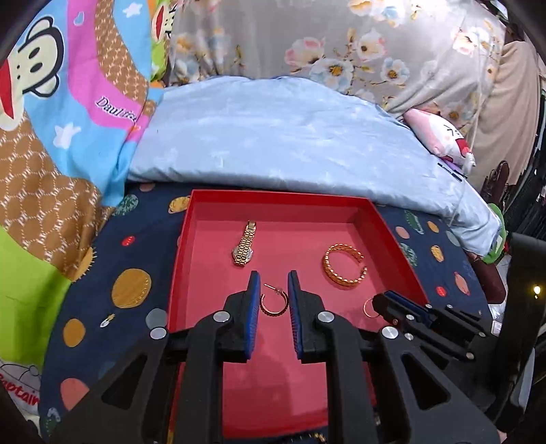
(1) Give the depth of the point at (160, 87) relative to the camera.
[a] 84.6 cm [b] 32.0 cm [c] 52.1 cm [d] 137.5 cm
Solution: [c] 52.1 cm
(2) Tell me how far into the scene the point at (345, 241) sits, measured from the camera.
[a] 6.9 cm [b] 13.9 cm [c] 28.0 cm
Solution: [c] 28.0 cm
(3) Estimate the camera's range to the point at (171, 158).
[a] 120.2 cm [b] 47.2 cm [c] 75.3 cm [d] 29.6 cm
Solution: [d] 29.6 cm
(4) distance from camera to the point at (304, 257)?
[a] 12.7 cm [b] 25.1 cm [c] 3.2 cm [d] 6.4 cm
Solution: [b] 25.1 cm
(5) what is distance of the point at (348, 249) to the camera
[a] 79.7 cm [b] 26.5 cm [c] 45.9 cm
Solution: [b] 26.5 cm
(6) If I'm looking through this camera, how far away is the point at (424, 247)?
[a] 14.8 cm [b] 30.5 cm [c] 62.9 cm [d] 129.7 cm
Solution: [b] 30.5 cm
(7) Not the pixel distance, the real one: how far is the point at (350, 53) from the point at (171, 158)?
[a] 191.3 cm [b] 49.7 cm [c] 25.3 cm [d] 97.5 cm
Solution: [d] 97.5 cm
